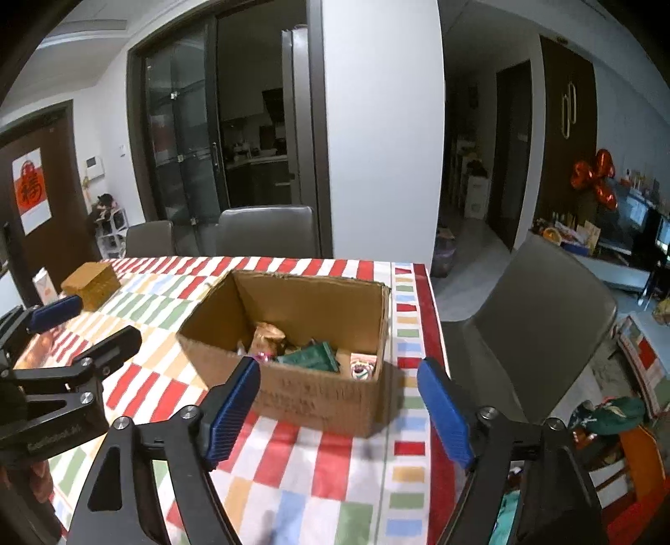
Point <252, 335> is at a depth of 43.6 cm.
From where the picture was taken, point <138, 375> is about 36.8 cm away.
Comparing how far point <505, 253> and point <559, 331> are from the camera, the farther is point <505, 253>.
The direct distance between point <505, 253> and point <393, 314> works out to 247.8 cm.
